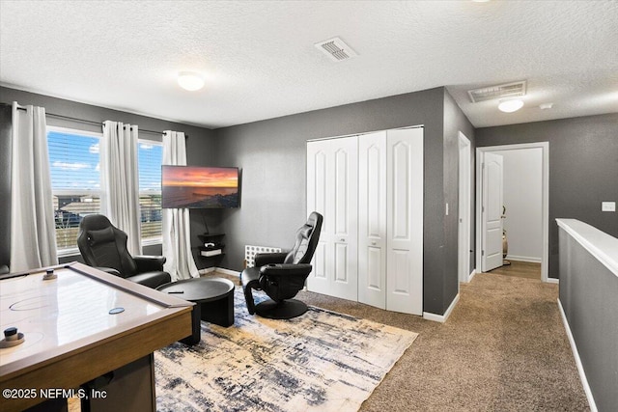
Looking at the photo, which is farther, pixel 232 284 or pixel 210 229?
pixel 210 229

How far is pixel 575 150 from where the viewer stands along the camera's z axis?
4.45m

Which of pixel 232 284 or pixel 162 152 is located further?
pixel 162 152

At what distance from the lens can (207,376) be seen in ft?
7.45

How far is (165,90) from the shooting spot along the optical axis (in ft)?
11.1

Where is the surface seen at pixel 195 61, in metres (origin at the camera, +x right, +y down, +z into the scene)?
(-0.98, -1.26, 2.64)

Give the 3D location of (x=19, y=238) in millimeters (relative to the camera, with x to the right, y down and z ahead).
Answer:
(-3022, 343, 3182)

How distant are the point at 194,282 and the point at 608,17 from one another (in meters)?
3.96

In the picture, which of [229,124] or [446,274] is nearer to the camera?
[446,274]

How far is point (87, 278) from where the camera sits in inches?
84.7

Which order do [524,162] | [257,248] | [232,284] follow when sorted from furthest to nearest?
[524,162]
[257,248]
[232,284]

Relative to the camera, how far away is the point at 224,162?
17.7ft

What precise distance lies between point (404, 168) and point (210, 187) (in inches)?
118

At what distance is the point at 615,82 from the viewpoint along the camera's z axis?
123 inches

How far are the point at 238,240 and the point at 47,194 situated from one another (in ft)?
8.52

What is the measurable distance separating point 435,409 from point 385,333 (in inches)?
41.2

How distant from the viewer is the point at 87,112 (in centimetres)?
385

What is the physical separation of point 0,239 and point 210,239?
2580 mm

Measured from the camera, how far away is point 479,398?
2029 mm

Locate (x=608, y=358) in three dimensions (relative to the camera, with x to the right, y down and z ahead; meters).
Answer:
(1.57, 0.80, 1.59)

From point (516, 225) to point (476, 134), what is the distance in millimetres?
2523

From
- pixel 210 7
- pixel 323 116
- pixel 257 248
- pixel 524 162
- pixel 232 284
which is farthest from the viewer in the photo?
pixel 524 162

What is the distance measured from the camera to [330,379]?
7.31ft
